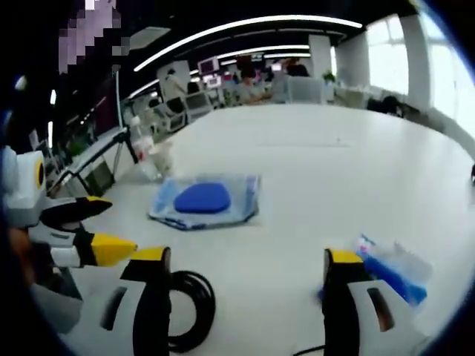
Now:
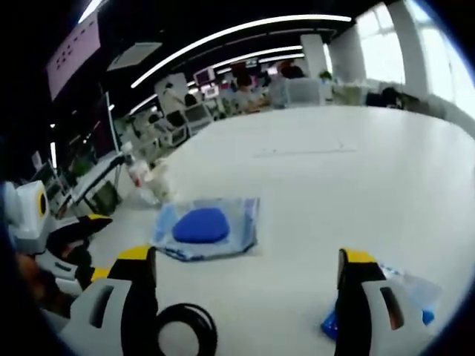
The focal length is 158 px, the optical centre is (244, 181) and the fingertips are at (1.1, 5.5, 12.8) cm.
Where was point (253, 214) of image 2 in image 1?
[254, 188]
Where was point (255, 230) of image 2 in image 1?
[257, 202]
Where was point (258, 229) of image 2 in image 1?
[259, 202]
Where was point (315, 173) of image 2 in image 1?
[314, 161]
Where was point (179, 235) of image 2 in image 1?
[180, 206]
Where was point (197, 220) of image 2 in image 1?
[199, 193]
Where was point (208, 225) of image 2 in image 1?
[209, 197]
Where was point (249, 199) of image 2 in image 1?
[250, 176]
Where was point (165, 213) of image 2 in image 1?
[166, 187]
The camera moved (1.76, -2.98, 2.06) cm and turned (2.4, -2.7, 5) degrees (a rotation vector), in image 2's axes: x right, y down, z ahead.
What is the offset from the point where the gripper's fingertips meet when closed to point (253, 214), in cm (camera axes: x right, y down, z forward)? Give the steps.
Same point in image 1: (254, 188)
Lens distortion: small
With the camera's turn undone = (254, 188) rotated by (-2.4, 2.7, -5) degrees = (262, 193)
Parallax in y = 193 - 214 = -21 px
Pixels from centre = 193 - 181 = 12 px
Depth = (focal length * move down - pixels from centre * move ahead) / parallax = (158 * (-2.98) - 12 * 2.06) / (-21) = (-470.84 - 24.72) / (-21) = -495.56 / (-21) = 23.6 cm
Right of the camera ≈ 1.3 cm
Down from the camera ≈ 5.1 cm
Offset = (right, down, depth) - fingertips = (1.3, 5.1, 23.6) - (1.1, 5.5, 12.8) = (0.2, -0.4, 10.8) cm
If I closed now, would that point be between the fingertips? no
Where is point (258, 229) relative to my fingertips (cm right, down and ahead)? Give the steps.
Same point in image 1: (259, 202)
Lens distortion: small
With the camera's turn undone = (259, 202) rotated by (-2.4, 2.7, -5) degrees = (269, 207)
Parallax in y = 207 - 229 = -22 px
Pixels from centre = 207 - 181 = 26 px
Depth = (focal length * move down - pixels from centre * move ahead) / parallax = (158 * (-2.98) - 26 * 2.06) / (-22) = (-470.84 - 53.56) / (-22) = -524.4 / (-22) = 23.8 cm
Right of the camera ≈ 2.2 cm
Down from the camera ≈ 7.6 cm
Offset = (right, down, depth) - fingertips = (2.2, 7.6, 23.8) - (1.1, 5.5, 12.8) = (1.1, 2.1, 11.0) cm
If I closed now, would that point be between the fingertips? no
